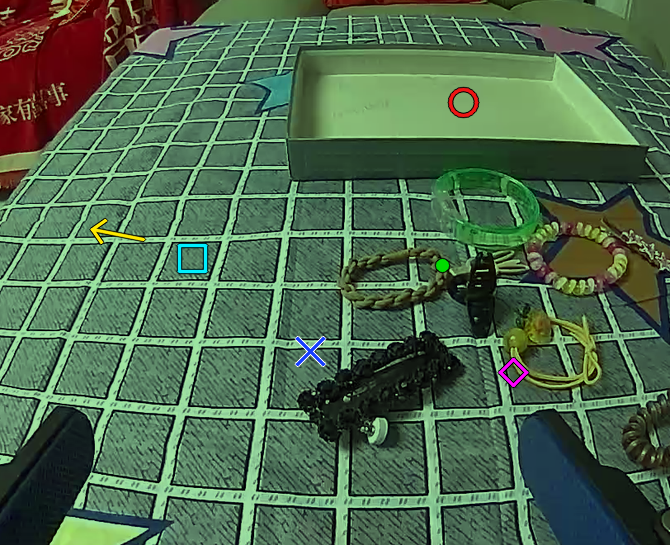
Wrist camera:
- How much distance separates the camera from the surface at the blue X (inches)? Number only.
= 10.2
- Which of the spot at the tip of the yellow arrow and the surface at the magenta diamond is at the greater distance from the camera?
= spot at the tip of the yellow arrow
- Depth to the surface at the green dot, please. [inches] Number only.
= 11.6
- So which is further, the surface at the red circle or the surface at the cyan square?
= surface at the red circle
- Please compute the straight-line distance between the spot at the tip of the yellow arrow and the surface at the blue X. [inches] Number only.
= 7.6
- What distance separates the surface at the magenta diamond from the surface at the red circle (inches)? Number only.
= 12.0
